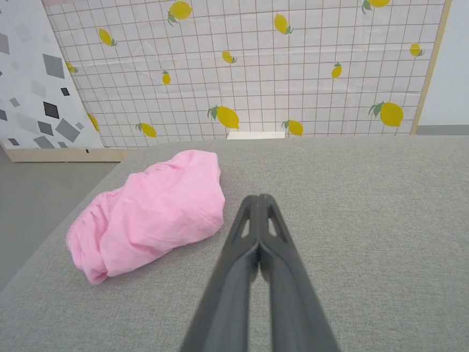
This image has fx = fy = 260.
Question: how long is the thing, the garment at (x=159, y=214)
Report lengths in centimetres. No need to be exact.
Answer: 15 cm

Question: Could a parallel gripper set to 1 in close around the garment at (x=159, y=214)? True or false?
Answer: False

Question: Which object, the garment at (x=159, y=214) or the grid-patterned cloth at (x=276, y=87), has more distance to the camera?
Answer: The grid-patterned cloth

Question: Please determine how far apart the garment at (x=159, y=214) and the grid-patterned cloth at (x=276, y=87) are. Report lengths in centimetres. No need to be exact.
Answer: 77 cm

